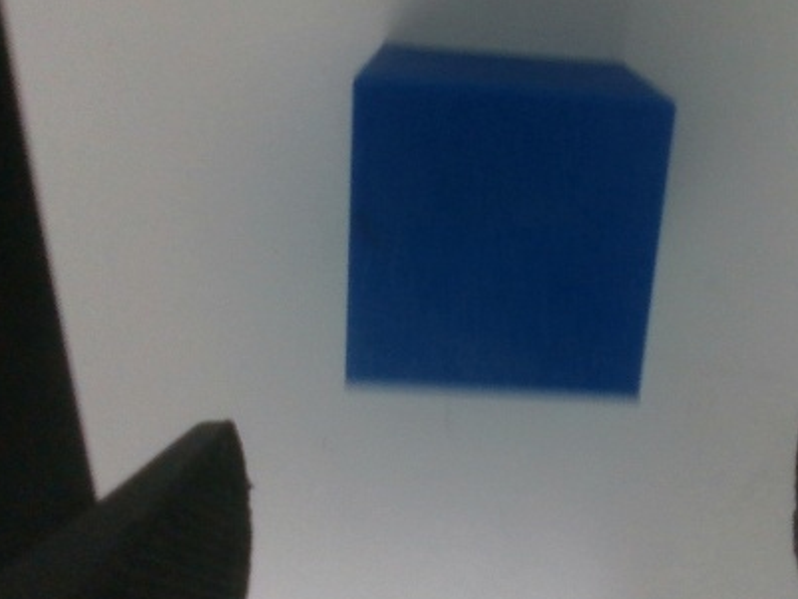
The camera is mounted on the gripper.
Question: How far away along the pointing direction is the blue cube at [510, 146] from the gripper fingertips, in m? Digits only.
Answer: 0.032

